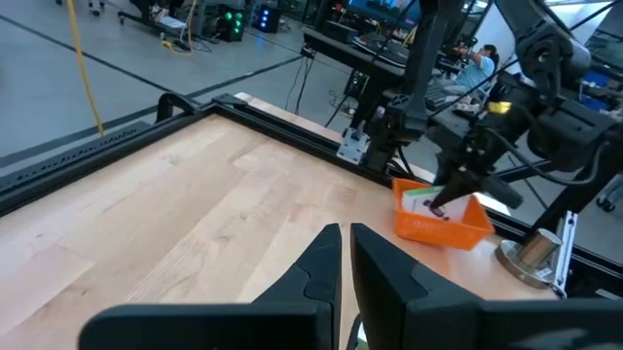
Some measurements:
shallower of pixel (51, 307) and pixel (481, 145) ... pixel (51, 307)
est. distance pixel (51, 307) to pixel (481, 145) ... 52 centimeters
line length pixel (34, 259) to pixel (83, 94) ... 245 centimeters
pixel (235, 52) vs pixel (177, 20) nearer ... pixel (177, 20)
